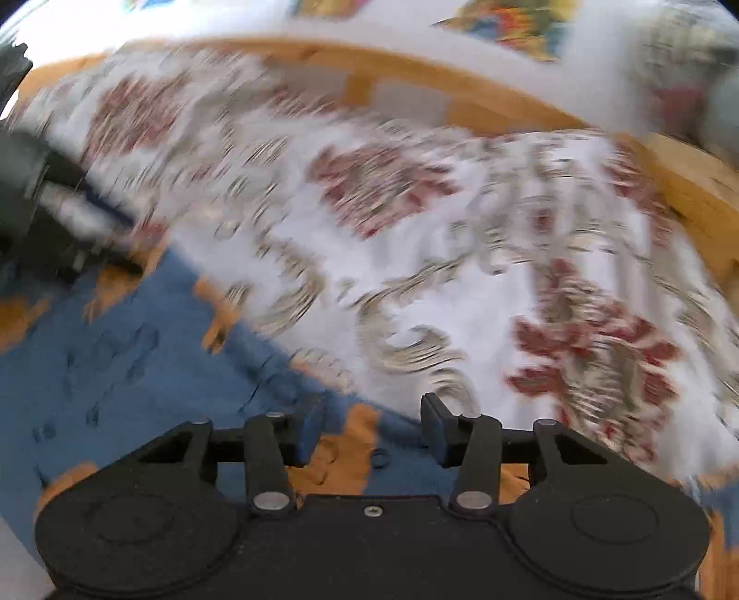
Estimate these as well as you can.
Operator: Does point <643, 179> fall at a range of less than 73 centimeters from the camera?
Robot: yes
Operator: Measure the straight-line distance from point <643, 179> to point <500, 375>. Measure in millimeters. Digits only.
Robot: 401
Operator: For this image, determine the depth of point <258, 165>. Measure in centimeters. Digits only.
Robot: 34.9
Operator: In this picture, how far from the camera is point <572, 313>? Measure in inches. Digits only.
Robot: 9.4
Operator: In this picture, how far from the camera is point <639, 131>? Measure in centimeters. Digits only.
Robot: 47.3
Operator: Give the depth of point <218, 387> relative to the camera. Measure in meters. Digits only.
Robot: 0.173
